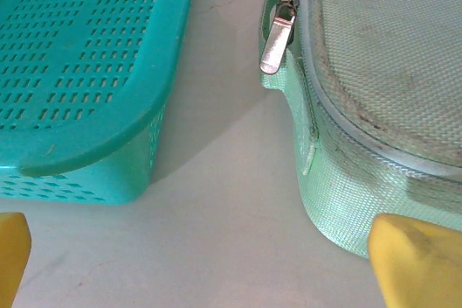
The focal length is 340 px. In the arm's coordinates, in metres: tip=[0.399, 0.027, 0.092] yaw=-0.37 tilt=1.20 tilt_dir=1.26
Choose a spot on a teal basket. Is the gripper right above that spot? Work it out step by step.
Teal basket: at (52, 3)
Spot straight below the gripper: (219, 301)
Offset right in the picture ≈ -0.156 m
Offset up in the picture ≈ 0.263 m
Picture right, in the arm's axes = (cos(yaw), sin(yaw)) = (cos(-0.37), sin(-0.37)) = (0.932, -0.362)
Picture up, in the arm's axes = (-sin(yaw), cos(yaw)) = (0.362, 0.932)
Move = offset right · picture right + offset up · picture up = -0.156 · (0.932, -0.362) + 0.263 · (0.362, 0.932) = (-0.050, 0.302) m
Target = tip + move = (0.399, 0.027) + (-0.050, 0.302) = (0.349, 0.329) m
Length of the move = √((-0.050)² + 0.302²) = 0.306 m
Lined up (within 0.02 m)? 0.306 ≥ 0.02, so no
